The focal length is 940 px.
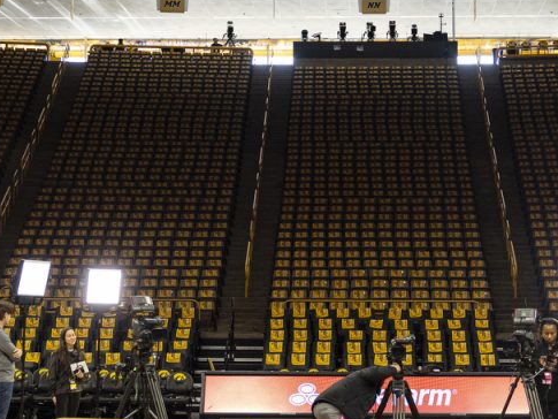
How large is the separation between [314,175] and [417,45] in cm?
637

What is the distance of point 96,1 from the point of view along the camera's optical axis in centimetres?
2370

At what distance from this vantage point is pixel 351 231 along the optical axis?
670 inches

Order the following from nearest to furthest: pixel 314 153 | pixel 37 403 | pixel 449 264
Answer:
1. pixel 37 403
2. pixel 449 264
3. pixel 314 153

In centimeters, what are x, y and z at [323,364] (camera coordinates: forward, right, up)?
(1371, 67, -227)

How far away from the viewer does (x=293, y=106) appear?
849 inches

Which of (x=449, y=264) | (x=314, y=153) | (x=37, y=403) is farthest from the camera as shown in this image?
(x=314, y=153)

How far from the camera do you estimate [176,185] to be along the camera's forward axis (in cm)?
1855

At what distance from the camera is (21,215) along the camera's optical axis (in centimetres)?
1833

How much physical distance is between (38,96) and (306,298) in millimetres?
10143

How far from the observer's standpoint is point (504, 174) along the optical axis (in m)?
19.1

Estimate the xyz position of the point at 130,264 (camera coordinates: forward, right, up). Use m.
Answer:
(16.26, -2.52, -0.94)

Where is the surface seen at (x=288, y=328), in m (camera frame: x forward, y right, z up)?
(14.45, 0.15, -1.84)

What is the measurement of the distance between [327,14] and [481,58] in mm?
5736

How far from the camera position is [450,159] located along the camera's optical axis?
61.9ft

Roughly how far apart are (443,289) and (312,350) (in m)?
2.58

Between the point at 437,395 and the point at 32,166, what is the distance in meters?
12.2

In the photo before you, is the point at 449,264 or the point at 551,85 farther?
the point at 551,85

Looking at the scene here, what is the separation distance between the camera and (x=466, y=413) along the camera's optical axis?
396 inches

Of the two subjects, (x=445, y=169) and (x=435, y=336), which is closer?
(x=435, y=336)

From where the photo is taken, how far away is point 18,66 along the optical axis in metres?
23.4

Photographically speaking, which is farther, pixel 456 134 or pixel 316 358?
pixel 456 134

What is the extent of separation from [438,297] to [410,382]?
485 centimetres
